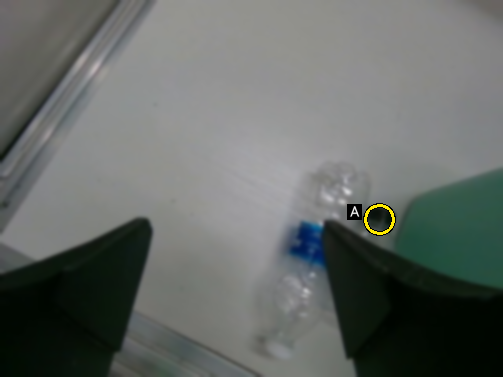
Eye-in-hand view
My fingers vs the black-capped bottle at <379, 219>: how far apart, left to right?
16.3 centimeters to the right

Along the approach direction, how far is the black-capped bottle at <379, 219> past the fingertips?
Approx. 12.4 centimeters

